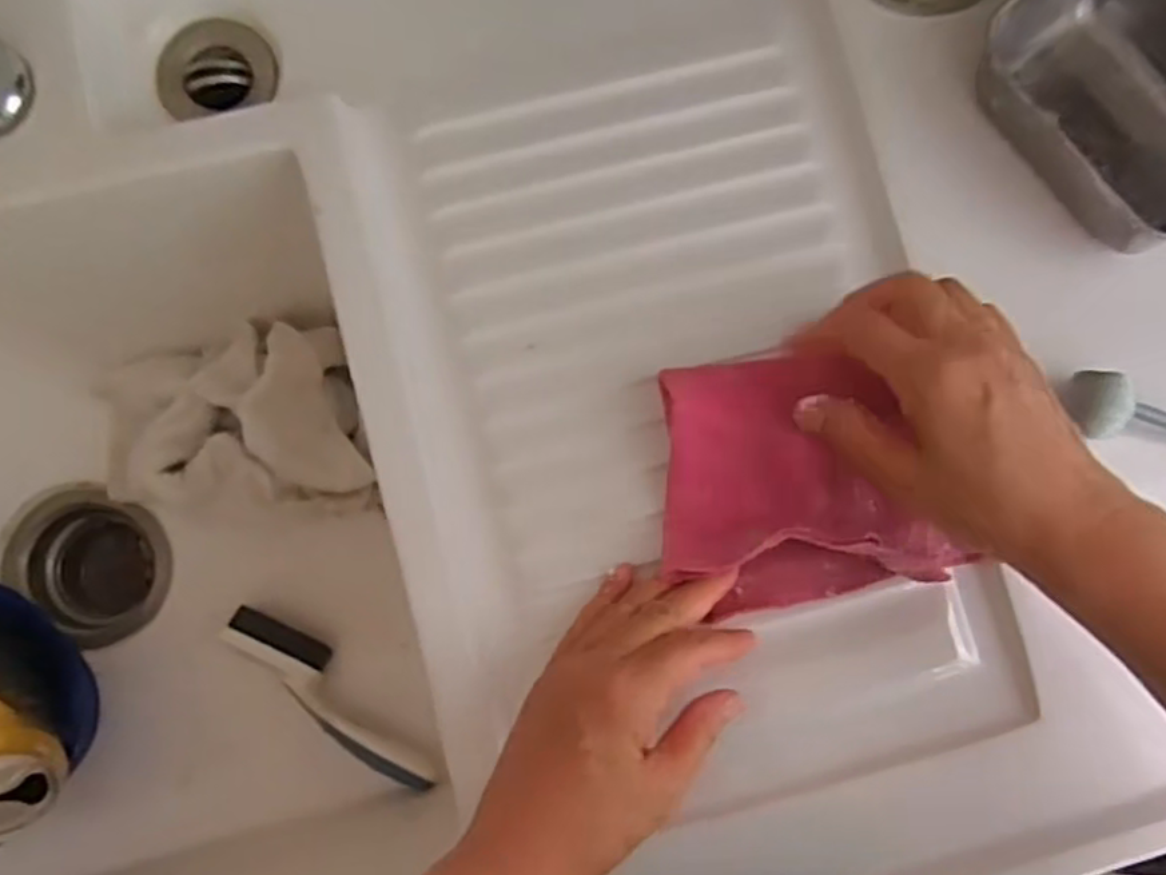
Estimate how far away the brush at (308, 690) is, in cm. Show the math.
Edges: (239, 606), (433, 787)
Actual size across the line of sight ≈ 17.4 cm
Apparent size = √((433 − 239)² + (787 − 606)²) = 265 px
Focal length ≈ 910 px
Depth = focal length × actual size ÷ apparent size = 910 × 17.4 ÷ 265 = 59.8 cm
